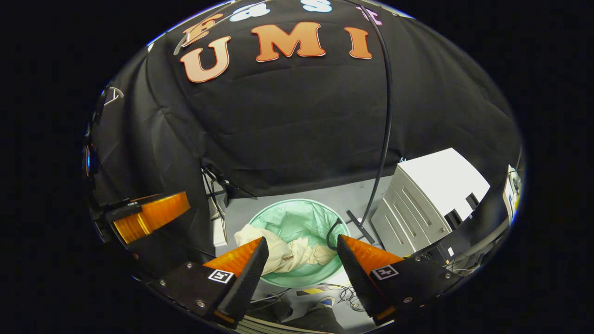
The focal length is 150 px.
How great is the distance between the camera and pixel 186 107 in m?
0.58

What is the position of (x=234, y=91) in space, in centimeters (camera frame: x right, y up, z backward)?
(-32.8, 46.6, -61.1)

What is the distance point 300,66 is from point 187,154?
89.5 centimetres

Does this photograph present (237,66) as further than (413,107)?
No

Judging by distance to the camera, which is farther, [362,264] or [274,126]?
[274,126]

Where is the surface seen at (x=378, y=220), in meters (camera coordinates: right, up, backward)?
(0.478, -0.337, -0.742)

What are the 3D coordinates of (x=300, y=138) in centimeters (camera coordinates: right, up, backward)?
(1.2, 21.8, -86.8)

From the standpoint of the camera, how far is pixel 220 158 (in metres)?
0.87

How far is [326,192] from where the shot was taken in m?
1.18

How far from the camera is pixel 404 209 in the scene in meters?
0.50

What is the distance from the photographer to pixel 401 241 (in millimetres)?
504

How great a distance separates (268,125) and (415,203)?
0.84 meters

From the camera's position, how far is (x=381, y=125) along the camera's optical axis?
843 millimetres

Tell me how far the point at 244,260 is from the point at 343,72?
0.90 meters

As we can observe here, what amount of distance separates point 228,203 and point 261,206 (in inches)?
12.61

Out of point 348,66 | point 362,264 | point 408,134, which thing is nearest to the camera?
point 362,264

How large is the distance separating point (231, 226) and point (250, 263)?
3.629ft

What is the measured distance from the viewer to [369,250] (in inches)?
4.09

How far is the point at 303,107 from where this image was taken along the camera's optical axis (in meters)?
0.74

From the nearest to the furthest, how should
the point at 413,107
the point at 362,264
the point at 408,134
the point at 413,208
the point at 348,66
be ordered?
the point at 362,264, the point at 413,208, the point at 348,66, the point at 413,107, the point at 408,134

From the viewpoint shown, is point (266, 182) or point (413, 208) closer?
point (413, 208)

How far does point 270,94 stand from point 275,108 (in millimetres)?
94

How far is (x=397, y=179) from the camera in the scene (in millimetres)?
537
